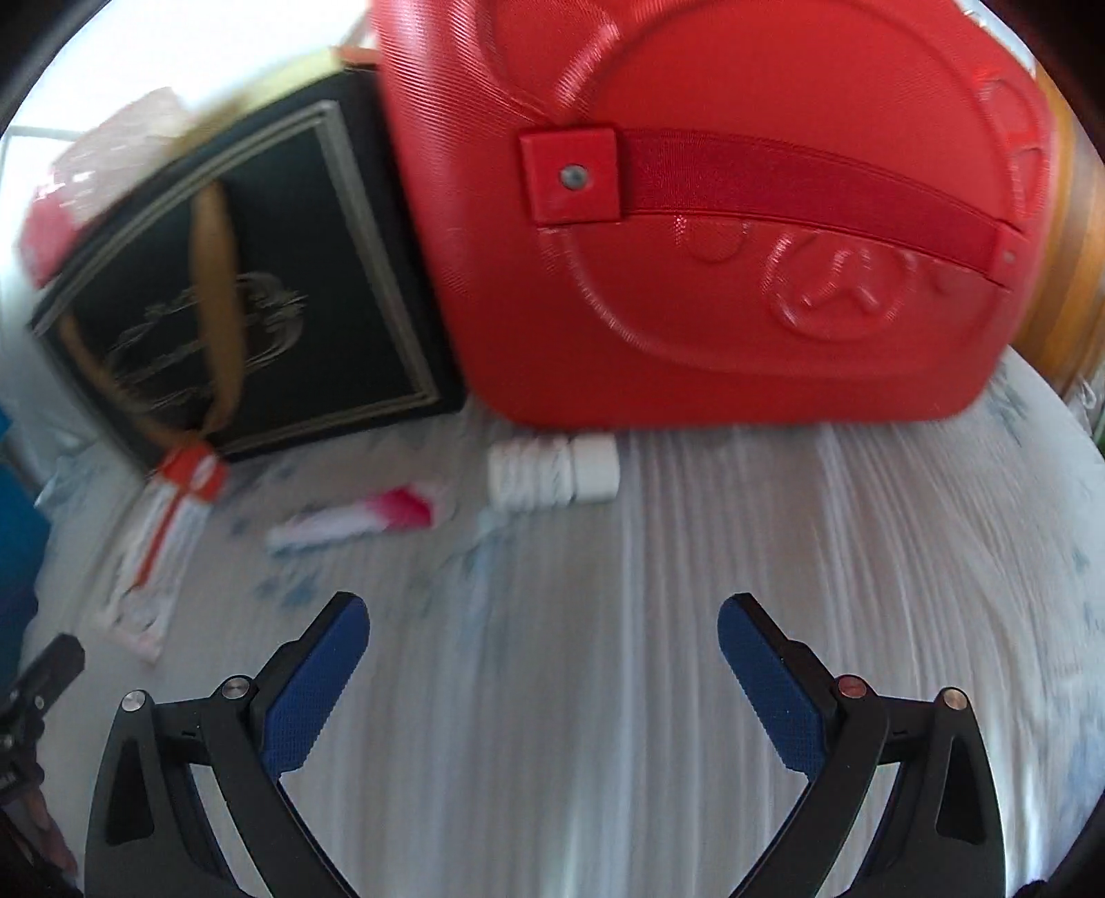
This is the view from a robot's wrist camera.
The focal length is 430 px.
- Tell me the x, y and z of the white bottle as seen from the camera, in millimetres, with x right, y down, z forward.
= [3, 0, 168]
